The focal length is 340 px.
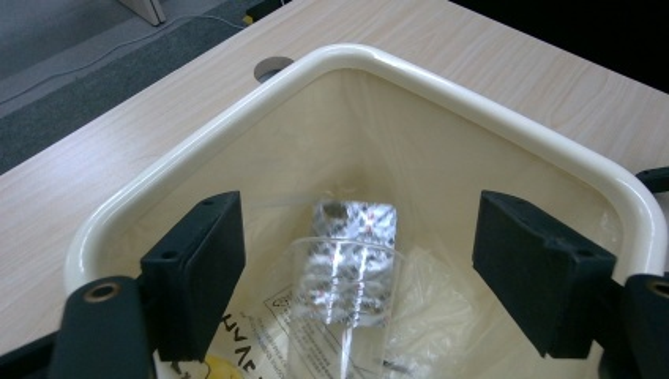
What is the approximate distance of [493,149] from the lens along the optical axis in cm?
15.7

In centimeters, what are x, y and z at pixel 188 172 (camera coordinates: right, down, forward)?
(-5.6, -0.6, 13.1)

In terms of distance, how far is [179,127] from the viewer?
1.088 ft

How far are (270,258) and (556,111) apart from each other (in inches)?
12.65

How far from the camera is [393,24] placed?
0.421m

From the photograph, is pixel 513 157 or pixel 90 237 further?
pixel 513 157

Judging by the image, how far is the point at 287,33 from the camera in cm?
40.9

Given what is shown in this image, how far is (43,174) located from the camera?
0.300 metres

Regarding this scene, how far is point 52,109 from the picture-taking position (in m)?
1.235

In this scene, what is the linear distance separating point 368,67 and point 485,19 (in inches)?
13.73

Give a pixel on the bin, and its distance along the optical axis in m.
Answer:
[237,119], 0.139 m

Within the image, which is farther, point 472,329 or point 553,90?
point 553,90

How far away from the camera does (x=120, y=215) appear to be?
0.112 meters

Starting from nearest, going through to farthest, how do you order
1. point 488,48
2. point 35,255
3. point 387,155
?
point 387,155 → point 35,255 → point 488,48

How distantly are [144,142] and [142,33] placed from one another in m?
1.468

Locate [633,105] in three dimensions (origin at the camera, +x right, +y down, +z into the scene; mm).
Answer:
(313, -89, 356)

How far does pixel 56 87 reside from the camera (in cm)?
129.3

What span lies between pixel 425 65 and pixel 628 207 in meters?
0.296
